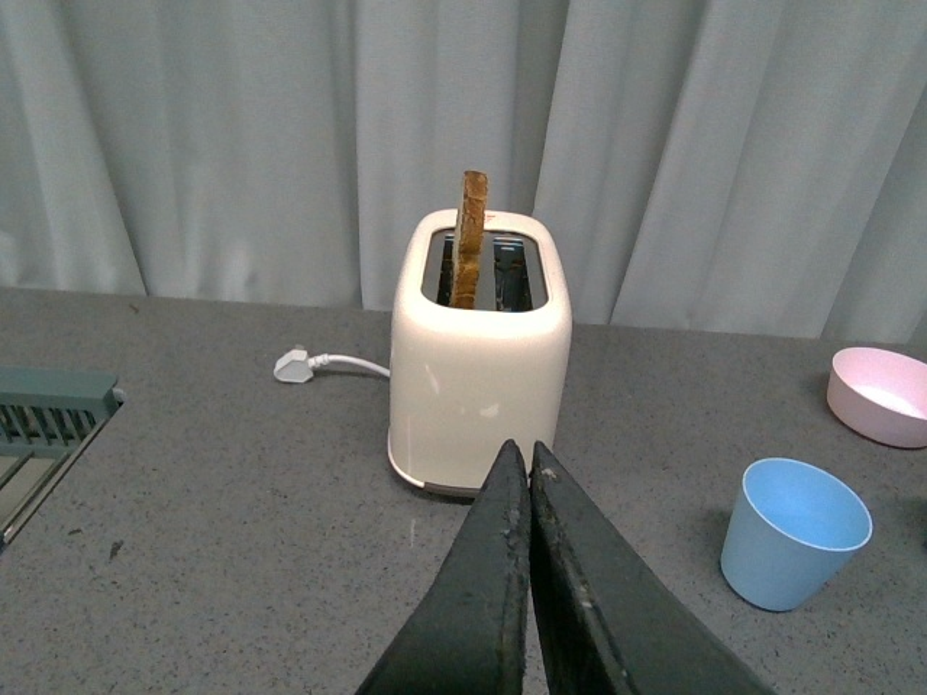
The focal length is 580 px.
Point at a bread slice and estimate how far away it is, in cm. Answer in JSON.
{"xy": [468, 232], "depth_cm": 36.6}
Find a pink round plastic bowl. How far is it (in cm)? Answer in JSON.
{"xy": [895, 416], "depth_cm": 52.9}
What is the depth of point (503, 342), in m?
0.376
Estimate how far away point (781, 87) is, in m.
0.551
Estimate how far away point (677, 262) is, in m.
0.645
